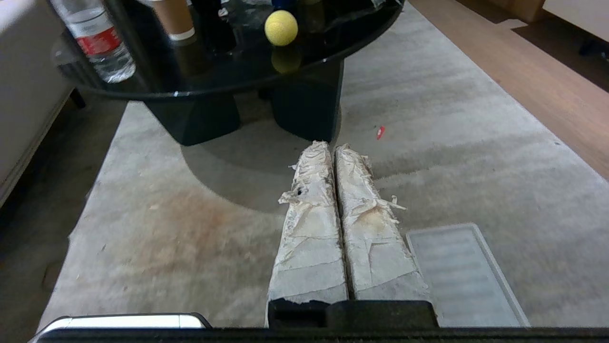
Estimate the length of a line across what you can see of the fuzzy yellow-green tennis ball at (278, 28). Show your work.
Real size ≈ 6.5 cm
Edges: (264, 28), (297, 28)
Size in the image = 297 - 264 = 33 px
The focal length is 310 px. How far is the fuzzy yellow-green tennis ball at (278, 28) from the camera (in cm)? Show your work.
Distance from the camera = focal length × real size / size in the image = 310 × 6.5 / 33 = 61.1 cm
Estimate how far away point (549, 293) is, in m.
0.652
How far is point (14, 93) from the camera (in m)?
0.918
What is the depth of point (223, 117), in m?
1.067
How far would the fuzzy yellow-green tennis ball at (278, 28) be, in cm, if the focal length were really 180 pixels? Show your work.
Distance from the camera = focal length × real size / size in the image = 180 × 6.5 / 33 = 35.5 cm
